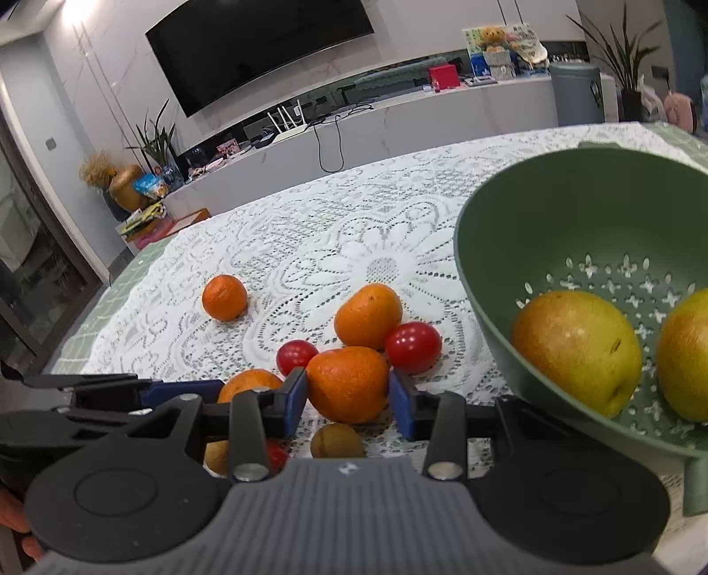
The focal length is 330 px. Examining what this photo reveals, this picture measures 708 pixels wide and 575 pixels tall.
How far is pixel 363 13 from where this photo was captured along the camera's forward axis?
46.68 inches

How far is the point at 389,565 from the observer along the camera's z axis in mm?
33

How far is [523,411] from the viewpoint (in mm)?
79

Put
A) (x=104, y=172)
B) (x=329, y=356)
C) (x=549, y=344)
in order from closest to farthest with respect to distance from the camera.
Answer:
(x=549, y=344) < (x=329, y=356) < (x=104, y=172)

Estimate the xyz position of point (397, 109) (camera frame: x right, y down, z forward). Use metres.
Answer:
(0.233, -0.895, 1.389)

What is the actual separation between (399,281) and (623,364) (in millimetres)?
181

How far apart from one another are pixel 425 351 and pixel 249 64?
1894 millimetres

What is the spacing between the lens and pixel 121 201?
6.290 feet

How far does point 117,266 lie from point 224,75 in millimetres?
1737

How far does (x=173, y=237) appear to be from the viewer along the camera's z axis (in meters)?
0.62

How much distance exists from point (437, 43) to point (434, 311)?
176.8 cm

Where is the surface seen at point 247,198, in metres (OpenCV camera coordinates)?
(-0.597, -0.586, 1.842)

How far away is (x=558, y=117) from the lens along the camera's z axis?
1.17 meters

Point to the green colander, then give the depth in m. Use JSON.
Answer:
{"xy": [553, 212], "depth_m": 0.177}

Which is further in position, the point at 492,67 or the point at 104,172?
the point at 104,172

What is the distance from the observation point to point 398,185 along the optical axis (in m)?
0.39

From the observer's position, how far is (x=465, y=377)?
0.17 metres

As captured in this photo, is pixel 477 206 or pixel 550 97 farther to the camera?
pixel 550 97
